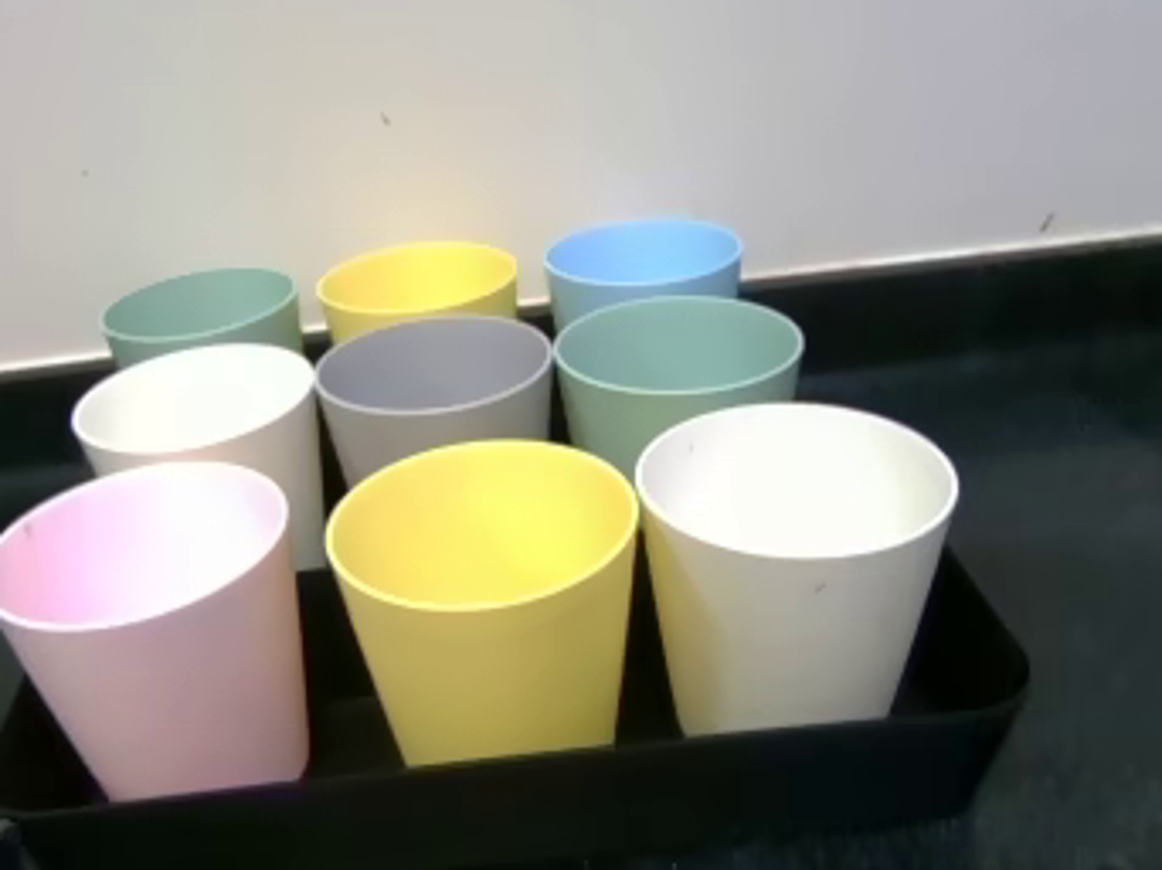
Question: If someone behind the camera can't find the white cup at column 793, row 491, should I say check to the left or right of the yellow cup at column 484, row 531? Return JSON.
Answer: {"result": "right"}

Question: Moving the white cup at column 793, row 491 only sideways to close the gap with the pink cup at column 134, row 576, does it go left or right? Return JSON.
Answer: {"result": "left"}

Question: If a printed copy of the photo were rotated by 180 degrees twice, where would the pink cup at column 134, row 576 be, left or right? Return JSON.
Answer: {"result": "left"}

